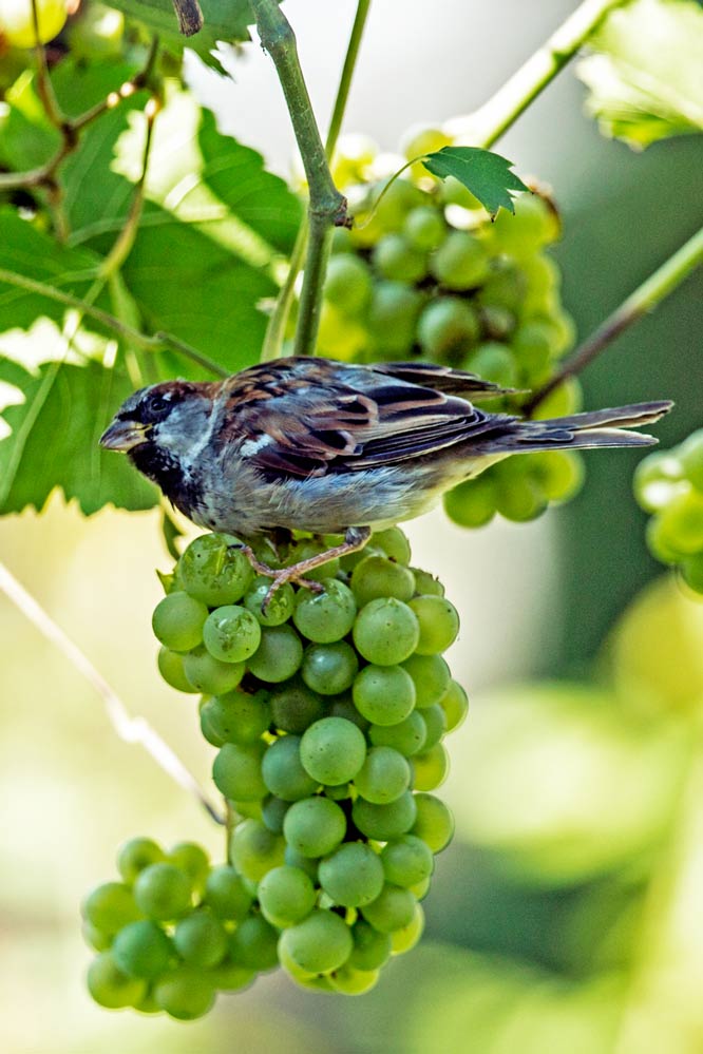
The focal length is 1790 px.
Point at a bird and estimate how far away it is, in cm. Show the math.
Pixel: (337, 444)
Endpoints: (109, 448), (670, 406)
Size in pixels = √((670 - 109)² + (448 - 406)²) = 563 px
Real size ≈ 16.2 cm
Depth = focal length × real size / size in pixels = 1790 × 16.2 / 563 = 51.5 cm
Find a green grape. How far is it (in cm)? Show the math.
Pixel: (333, 750)
Endpoints: (320, 782), (344, 719)
Size in pixels = √((344 - 320)² + (782 - 719)²) = 67 px
Real size ≈ 1.6 cm
Depth = focal length × real size / size in pixels = 1790 × 1.6 / 67 = 42.7 cm
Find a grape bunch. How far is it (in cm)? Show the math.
Pixel: (291, 781)
Endpoints: (203, 1013), (380, 532)
Size in pixels = √((380 - 203)² + (1013 - 532)²) = 513 px
Real size ≈ 12.6 cm
Depth = focal length × real size / size in pixels = 1790 × 12.6 / 513 = 44.0 cm
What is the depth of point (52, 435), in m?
0.53
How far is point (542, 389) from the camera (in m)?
0.54
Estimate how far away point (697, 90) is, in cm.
54.9
